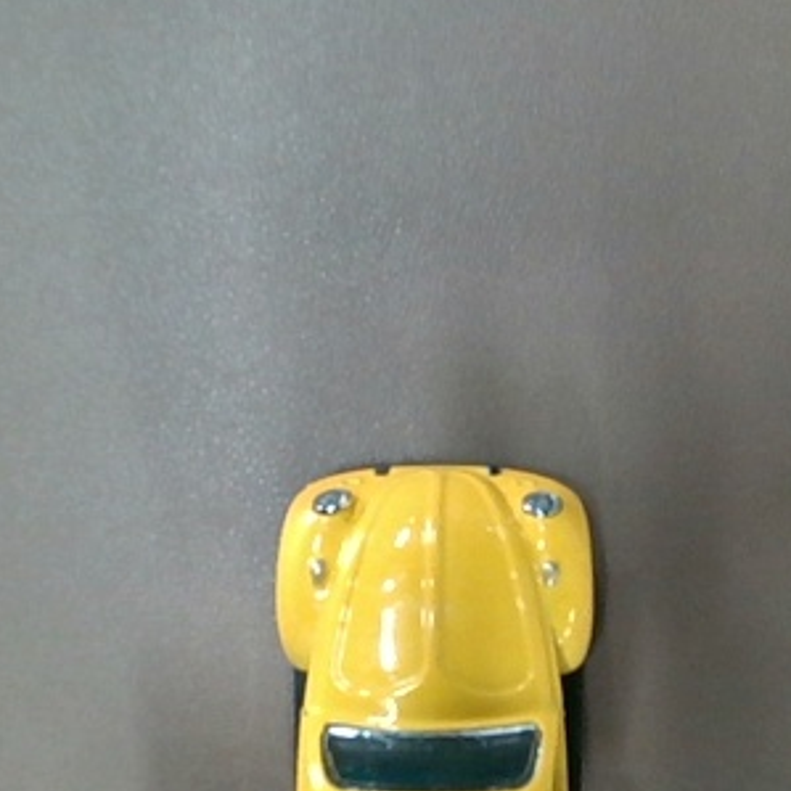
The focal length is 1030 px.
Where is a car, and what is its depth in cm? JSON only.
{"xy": [429, 583], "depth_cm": 14.3}
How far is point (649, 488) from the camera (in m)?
0.161
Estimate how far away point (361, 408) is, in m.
0.160
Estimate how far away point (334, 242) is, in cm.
15.9
